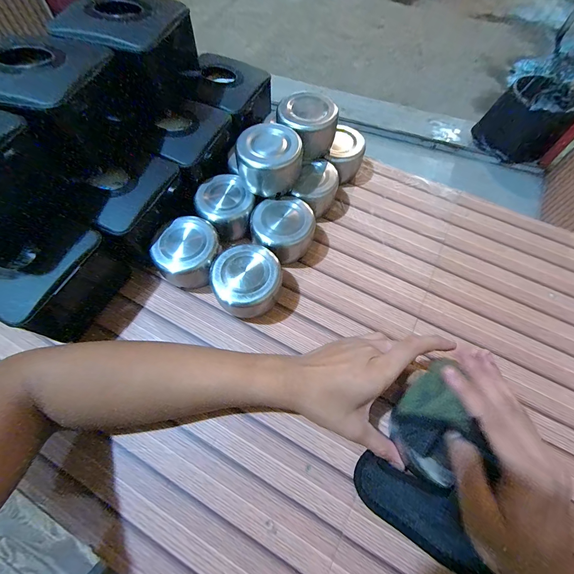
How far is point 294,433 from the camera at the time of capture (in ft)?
0.973

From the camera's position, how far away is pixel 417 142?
1606 millimetres

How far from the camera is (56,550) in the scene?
0.472 metres

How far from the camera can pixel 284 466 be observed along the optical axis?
0.933ft

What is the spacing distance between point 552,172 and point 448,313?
1618mm

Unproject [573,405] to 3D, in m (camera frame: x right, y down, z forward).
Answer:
(0.321, 0.132, 0.317)

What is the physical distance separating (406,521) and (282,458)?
124 millimetres

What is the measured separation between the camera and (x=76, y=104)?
0.972ft

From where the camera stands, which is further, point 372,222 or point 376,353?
point 372,222

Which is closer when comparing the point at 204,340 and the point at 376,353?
the point at 376,353

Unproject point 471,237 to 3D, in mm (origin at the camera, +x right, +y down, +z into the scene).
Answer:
(275, -74, 424)

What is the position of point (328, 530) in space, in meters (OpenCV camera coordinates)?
(0.038, 0.225, 0.262)

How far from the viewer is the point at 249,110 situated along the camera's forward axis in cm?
43.8

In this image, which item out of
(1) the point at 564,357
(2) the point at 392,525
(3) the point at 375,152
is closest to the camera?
(2) the point at 392,525

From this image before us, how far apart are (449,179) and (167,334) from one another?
5.281 feet

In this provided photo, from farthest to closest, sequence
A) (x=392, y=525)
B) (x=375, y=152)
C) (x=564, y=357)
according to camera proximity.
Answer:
(x=375, y=152), (x=564, y=357), (x=392, y=525)

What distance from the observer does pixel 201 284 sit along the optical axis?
367 millimetres

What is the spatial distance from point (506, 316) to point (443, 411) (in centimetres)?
21.1

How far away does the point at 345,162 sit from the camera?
1.377 feet

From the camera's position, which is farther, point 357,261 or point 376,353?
point 357,261

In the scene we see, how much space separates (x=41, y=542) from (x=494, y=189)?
1916 mm

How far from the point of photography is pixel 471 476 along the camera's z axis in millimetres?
219

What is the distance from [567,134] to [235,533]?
1.985 m
